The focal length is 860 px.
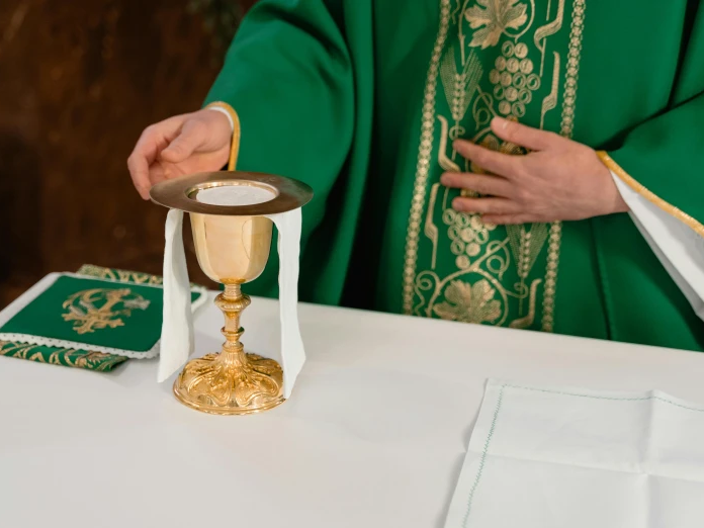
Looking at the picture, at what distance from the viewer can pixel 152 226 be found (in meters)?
2.58

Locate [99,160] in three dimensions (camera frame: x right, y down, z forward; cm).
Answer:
(-73, -30, 249)

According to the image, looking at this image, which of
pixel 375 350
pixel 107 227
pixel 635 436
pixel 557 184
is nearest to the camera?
pixel 635 436

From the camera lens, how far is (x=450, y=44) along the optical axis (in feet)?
3.92

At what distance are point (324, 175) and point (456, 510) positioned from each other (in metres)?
0.67

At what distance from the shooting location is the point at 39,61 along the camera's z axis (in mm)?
2337

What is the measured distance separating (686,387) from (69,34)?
1.99 meters

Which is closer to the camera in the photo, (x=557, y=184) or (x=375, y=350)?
(x=375, y=350)

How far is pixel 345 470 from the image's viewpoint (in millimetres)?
719

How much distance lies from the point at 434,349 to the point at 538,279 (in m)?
0.33

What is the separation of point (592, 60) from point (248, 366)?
0.63m

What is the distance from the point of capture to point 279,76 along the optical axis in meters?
1.18

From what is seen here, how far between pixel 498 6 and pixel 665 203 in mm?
344

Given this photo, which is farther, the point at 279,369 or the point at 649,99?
the point at 649,99

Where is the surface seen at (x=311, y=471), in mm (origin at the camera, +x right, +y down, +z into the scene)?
(-34, 172, 717)

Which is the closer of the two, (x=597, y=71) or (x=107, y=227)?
(x=597, y=71)

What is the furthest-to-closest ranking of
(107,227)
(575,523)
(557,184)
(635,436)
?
(107,227), (557,184), (635,436), (575,523)

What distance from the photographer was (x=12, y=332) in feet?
3.05

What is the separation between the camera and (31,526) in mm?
639

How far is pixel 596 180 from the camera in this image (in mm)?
1098

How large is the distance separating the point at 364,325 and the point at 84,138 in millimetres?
1698

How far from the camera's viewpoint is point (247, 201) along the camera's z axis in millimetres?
770

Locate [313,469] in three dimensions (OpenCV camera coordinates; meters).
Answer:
(-0.03, 0.17, 0.72)
